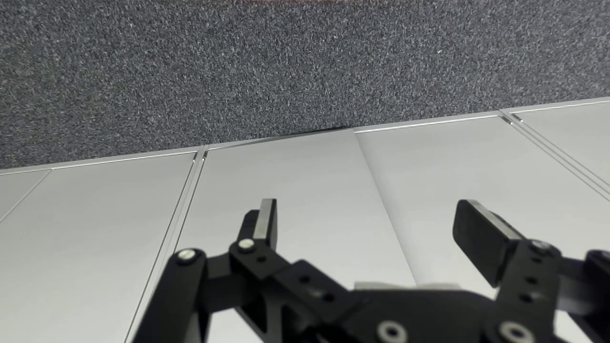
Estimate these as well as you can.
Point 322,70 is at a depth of 50.8 inches.
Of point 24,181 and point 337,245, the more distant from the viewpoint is point 24,181.
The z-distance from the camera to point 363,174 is 44.6 inches.
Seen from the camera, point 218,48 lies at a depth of 48.0 inches.
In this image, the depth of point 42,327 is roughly 30.6 inches.
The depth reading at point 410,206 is 39.0 inches.
